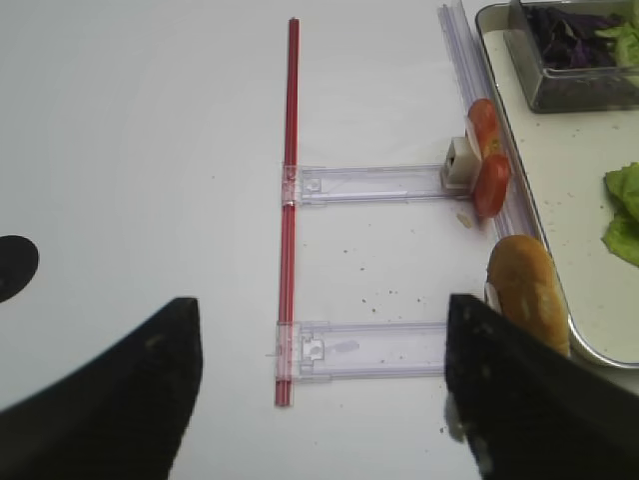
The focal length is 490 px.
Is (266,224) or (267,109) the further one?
(267,109)

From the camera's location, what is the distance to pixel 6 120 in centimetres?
46.6

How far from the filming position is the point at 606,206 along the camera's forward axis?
1.258ft

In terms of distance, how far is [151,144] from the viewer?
44.2 cm

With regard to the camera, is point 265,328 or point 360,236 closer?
point 265,328

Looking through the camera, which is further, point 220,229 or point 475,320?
point 220,229

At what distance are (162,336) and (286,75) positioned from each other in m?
0.424

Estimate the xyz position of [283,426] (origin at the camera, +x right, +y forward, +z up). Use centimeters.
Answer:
(-2.4, 30.7, -13.0)

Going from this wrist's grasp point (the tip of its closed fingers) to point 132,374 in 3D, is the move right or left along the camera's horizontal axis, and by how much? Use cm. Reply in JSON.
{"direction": "left", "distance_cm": 3.2}

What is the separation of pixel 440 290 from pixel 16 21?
544mm

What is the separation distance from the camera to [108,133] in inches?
17.78

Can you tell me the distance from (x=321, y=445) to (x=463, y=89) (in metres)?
0.335

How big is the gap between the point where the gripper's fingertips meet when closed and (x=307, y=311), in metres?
0.230

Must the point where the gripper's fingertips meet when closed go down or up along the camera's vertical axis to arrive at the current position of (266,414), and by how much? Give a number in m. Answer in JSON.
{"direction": "down", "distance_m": 0.097}

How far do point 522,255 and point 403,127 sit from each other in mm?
203

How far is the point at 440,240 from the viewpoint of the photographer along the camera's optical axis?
14.79 inches

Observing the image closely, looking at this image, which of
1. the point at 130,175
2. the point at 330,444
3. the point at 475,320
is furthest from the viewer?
the point at 130,175

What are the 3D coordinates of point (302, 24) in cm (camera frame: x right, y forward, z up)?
(-2.0, 52.9, 20.7)

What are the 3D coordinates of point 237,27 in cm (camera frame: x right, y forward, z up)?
(-9.0, 53.1, 20.4)

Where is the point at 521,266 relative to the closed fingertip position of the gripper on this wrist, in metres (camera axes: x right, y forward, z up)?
(0.110, 0.149, 0.001)

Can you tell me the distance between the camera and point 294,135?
0.441m

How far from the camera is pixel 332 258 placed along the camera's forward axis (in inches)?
14.59

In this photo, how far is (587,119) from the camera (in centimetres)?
43.5

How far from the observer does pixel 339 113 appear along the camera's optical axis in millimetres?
454

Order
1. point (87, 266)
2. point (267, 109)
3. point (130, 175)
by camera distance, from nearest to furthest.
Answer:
point (87, 266) → point (130, 175) → point (267, 109)

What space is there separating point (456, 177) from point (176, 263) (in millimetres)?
227

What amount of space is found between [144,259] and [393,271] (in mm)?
190
